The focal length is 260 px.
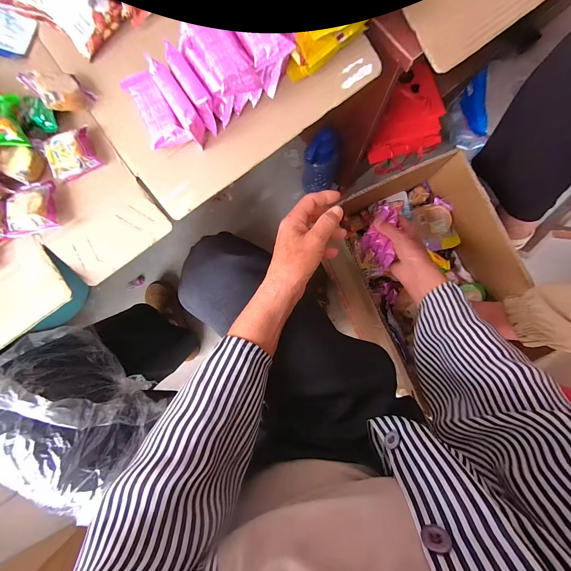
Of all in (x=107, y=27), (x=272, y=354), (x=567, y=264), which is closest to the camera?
(x=272, y=354)

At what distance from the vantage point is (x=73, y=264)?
33.0 centimetres

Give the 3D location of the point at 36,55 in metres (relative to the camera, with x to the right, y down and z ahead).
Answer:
(-0.320, -0.296, 0.334)

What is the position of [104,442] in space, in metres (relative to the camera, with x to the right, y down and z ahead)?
(-0.214, 0.186, 0.308)

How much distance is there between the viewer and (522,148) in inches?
21.16

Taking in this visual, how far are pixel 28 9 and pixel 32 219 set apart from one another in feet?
0.785

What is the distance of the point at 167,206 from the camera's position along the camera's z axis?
1.051 ft

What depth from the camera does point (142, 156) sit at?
0.319 m

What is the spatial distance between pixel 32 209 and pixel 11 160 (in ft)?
0.225

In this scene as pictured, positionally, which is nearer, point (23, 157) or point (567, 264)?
point (23, 157)

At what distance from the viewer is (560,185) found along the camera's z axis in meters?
0.525

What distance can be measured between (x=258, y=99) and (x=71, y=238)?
28.4 centimetres

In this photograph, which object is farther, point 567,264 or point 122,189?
point 567,264

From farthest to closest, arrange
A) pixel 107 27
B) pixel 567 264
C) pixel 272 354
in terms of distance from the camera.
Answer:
pixel 567 264 > pixel 107 27 > pixel 272 354

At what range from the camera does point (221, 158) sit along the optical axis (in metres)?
0.321

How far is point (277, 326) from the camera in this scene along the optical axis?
27.0cm

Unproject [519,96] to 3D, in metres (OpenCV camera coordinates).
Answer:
(0.440, -0.355, 0.489)

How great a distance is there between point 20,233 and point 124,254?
4.03 inches

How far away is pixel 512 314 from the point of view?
381 mm

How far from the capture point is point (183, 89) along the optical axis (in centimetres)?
28.1

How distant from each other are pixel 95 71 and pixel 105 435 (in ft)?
1.475

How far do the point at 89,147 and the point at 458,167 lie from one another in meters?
0.599
